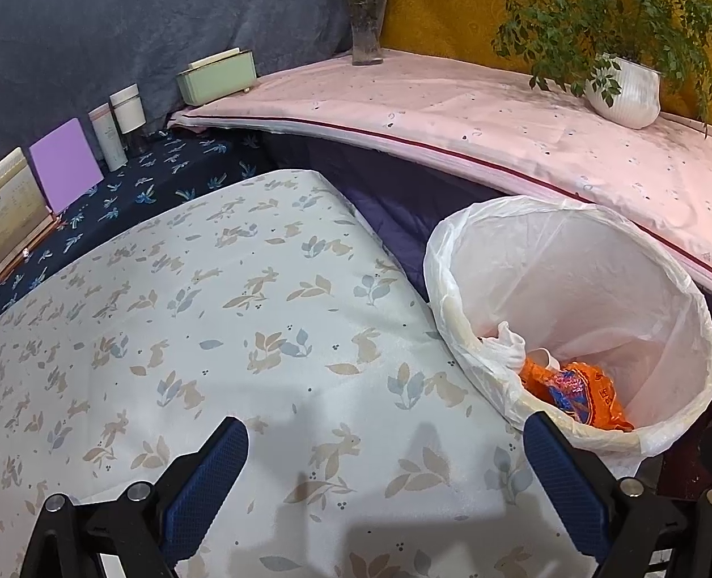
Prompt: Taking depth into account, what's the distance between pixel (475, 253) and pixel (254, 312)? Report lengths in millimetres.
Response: 196 millimeters

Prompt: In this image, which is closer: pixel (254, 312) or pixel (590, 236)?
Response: pixel (254, 312)

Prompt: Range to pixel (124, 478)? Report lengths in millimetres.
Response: 162 millimeters

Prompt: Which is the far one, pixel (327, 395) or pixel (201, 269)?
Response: pixel (201, 269)

